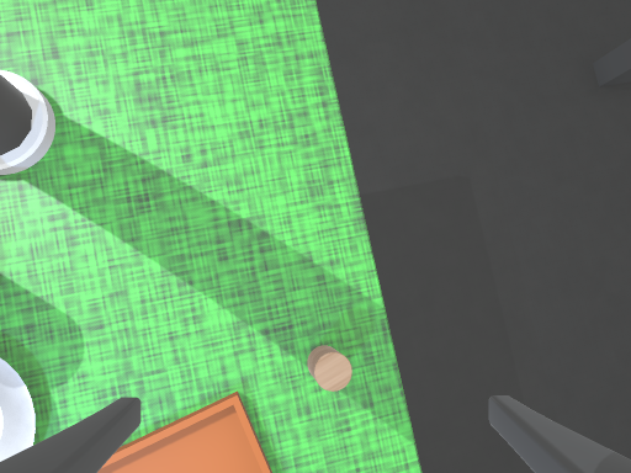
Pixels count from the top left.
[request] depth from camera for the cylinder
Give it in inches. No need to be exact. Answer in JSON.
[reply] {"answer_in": 16}
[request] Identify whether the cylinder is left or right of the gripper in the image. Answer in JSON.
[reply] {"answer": "right"}
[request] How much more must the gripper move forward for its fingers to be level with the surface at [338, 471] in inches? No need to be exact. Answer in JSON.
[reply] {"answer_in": 11}
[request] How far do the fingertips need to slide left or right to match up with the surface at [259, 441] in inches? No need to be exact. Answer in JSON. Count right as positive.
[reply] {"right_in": -2}
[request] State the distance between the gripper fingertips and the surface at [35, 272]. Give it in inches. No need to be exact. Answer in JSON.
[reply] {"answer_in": 15}
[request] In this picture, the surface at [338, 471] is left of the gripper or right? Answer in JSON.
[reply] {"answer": "right"}
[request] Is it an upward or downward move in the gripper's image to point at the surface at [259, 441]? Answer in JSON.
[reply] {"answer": "down"}
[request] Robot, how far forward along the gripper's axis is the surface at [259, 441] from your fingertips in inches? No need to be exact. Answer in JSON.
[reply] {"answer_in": 11}
